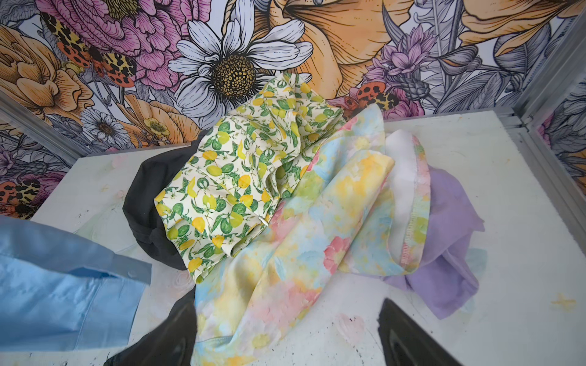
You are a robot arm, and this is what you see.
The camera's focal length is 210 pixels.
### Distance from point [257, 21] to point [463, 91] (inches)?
16.0

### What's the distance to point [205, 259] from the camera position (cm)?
29.1

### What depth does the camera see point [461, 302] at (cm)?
22.4

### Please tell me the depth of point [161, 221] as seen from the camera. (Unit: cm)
39.3

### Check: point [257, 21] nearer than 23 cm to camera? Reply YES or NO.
NO.

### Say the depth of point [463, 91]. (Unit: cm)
39.9

